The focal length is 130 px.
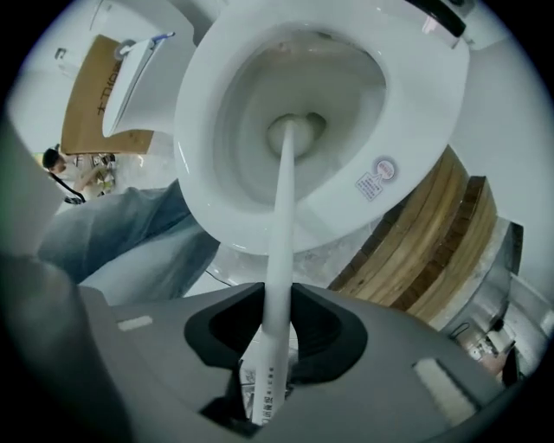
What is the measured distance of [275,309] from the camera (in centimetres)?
9.7

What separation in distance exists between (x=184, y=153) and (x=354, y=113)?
0.34 metres

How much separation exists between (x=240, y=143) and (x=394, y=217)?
60.4 cm

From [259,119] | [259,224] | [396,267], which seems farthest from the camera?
[396,267]

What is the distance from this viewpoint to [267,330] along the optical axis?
0.300 feet

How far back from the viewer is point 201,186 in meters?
0.16

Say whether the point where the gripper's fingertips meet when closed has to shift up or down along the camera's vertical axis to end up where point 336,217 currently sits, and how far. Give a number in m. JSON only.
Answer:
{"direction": "up", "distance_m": 0.055}

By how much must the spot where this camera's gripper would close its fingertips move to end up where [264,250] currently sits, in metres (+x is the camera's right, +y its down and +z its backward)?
(-0.011, -0.015, -0.049)

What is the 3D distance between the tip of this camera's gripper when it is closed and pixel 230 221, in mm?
92

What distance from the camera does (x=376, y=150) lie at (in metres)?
0.11

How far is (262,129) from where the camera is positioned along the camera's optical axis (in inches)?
11.13

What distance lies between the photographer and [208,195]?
16.0 cm

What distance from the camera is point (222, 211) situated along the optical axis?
16.1cm

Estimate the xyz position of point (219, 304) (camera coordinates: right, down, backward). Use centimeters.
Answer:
(-3.4, 4.9, -6.2)

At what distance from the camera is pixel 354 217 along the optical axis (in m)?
0.12

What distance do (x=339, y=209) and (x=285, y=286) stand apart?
0.09m

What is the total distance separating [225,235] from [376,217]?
181 millimetres

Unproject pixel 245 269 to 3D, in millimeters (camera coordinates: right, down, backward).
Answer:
(-193, 290, -708)

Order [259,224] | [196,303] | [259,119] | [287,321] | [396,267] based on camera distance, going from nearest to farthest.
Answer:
1. [196,303]
2. [287,321]
3. [259,224]
4. [259,119]
5. [396,267]

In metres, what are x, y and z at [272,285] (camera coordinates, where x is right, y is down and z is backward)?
(-0.006, 0.058, -0.105)

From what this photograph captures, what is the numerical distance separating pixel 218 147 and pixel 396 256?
0.71m

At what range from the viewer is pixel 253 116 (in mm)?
252

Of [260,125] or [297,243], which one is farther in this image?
[260,125]

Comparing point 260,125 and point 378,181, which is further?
point 260,125

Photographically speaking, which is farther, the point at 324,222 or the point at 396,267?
the point at 396,267

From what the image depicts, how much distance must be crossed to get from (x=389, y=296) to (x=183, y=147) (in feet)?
2.99

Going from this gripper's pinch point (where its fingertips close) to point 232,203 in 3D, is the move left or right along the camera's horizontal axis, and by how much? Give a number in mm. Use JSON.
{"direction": "left", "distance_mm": 55}
